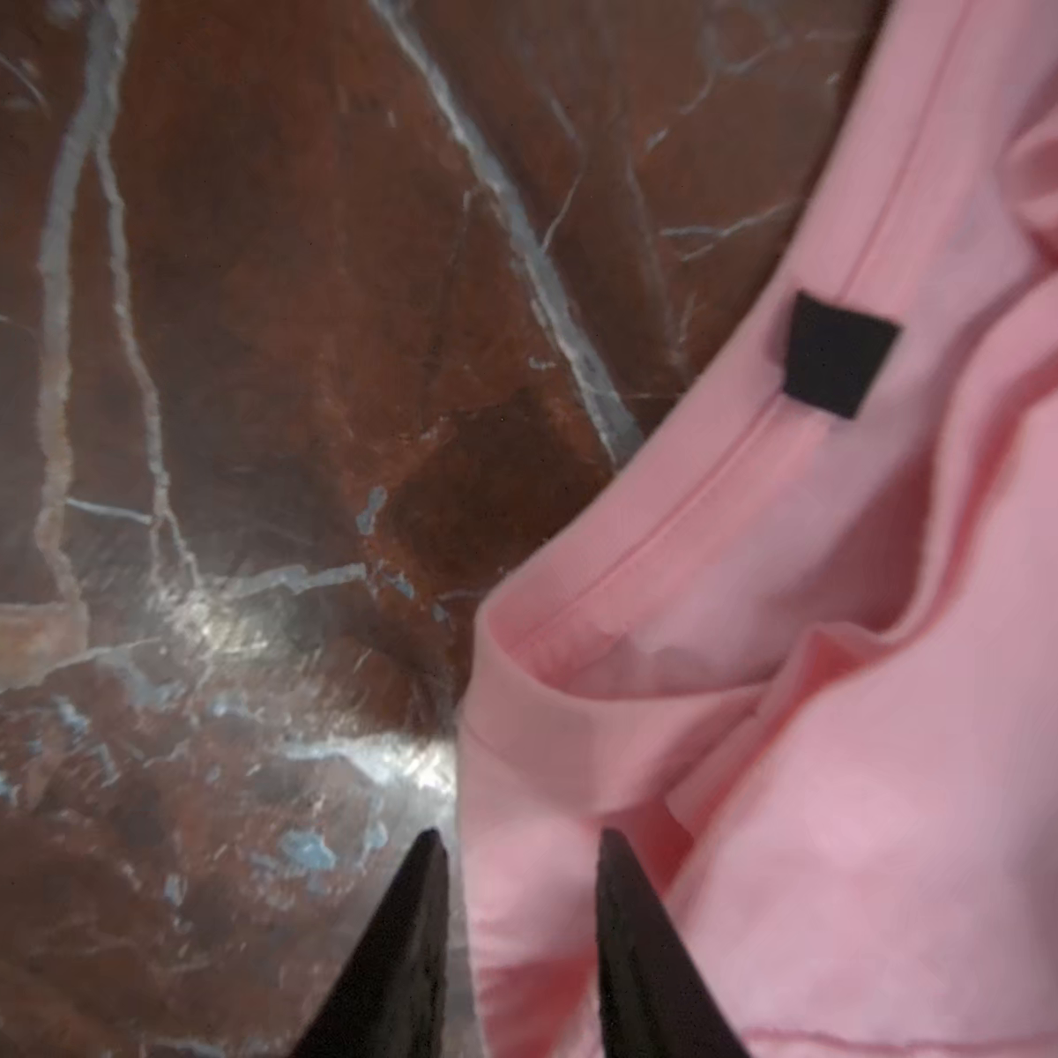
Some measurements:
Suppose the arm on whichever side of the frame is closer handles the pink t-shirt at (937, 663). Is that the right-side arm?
yes
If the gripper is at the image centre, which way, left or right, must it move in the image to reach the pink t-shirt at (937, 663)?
right
